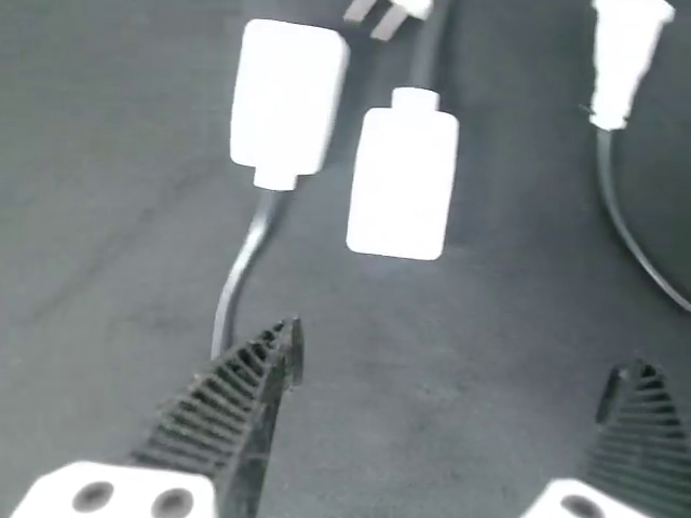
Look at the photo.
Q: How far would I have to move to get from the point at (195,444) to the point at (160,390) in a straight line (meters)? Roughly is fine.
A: 0.15 m.
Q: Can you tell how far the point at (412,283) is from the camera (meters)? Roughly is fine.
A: 0.19 m.
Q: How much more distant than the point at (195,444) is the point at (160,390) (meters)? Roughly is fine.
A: 0.14 m.
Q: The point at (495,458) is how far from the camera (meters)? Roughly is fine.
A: 0.20 m.
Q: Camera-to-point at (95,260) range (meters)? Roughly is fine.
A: 0.21 m.
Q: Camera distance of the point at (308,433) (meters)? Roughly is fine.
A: 0.21 m.
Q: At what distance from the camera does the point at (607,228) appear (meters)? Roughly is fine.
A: 0.17 m.
